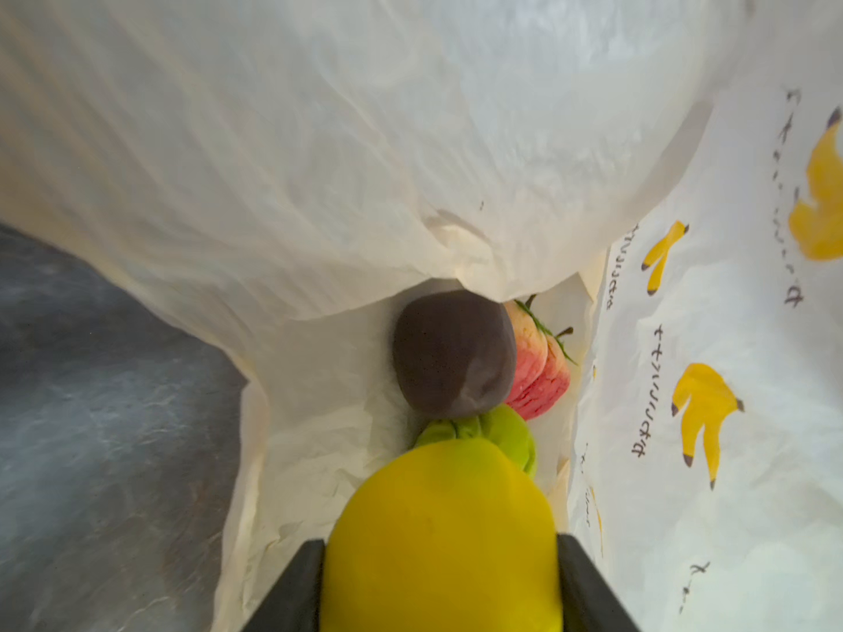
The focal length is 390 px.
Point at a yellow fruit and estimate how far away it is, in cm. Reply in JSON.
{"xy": [440, 612], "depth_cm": 7.0}
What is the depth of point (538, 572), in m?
0.08
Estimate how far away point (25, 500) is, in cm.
10.5
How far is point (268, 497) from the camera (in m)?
0.16
